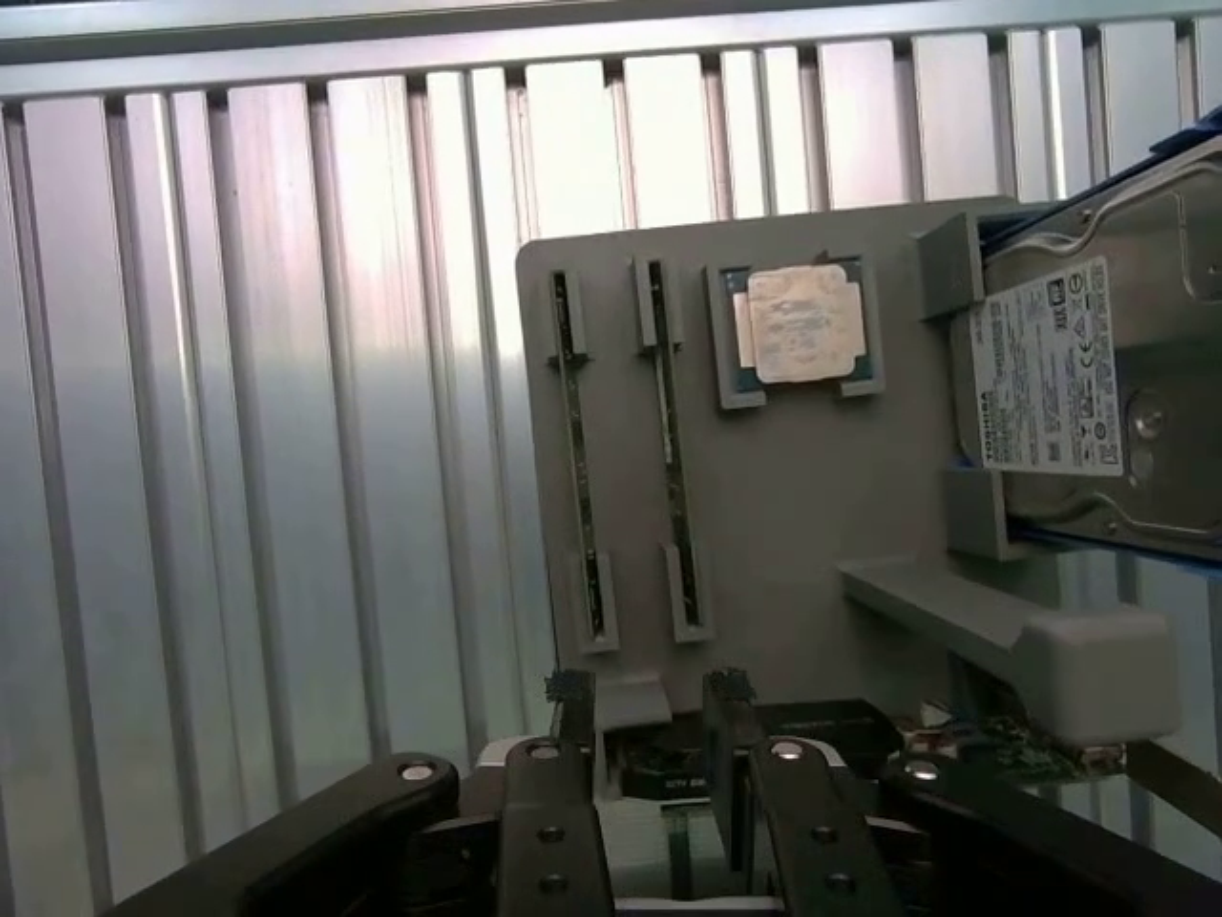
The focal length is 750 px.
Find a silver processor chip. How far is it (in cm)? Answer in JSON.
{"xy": [800, 323], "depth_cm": 28.5}
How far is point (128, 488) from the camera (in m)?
0.299
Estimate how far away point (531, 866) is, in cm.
7.8
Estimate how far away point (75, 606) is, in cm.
30.0
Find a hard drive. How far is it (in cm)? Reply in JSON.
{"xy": [1089, 363], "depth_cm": 21.5}
